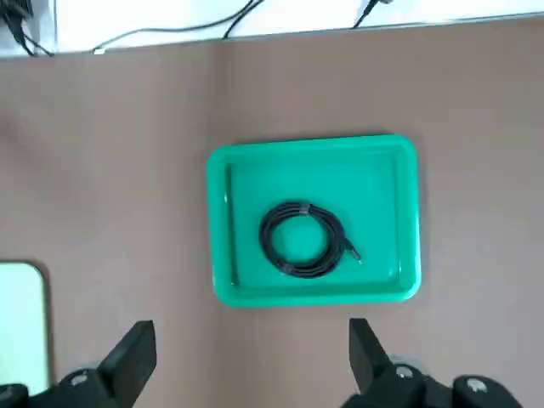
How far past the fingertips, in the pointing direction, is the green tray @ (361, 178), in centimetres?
40 cm
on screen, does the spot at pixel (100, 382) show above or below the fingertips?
below
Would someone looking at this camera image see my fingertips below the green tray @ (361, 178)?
yes
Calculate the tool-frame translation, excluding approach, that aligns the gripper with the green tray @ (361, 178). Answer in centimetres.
right 15 cm, up 5 cm
